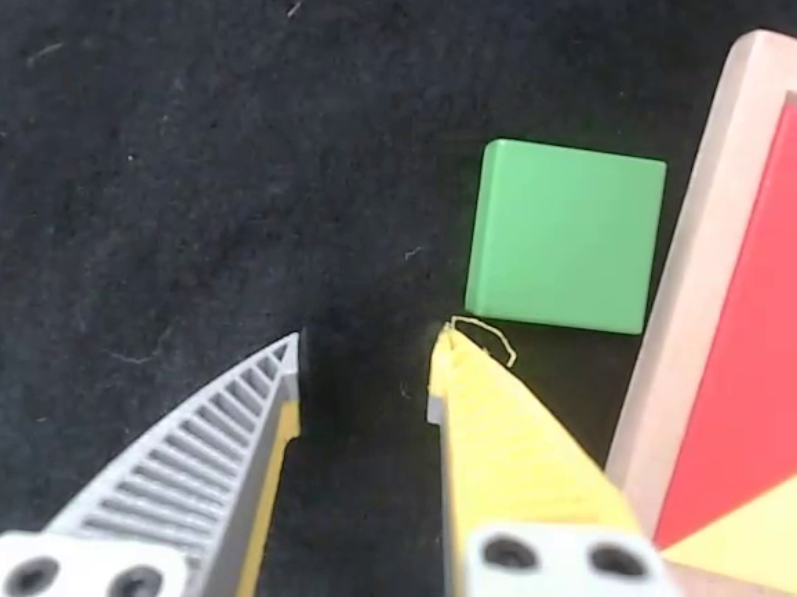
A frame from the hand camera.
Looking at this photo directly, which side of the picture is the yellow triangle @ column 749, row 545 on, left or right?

right

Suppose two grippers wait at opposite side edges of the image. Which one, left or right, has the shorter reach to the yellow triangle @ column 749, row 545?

right

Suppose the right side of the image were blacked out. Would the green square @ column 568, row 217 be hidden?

yes

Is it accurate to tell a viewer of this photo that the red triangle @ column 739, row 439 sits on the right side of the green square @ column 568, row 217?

yes

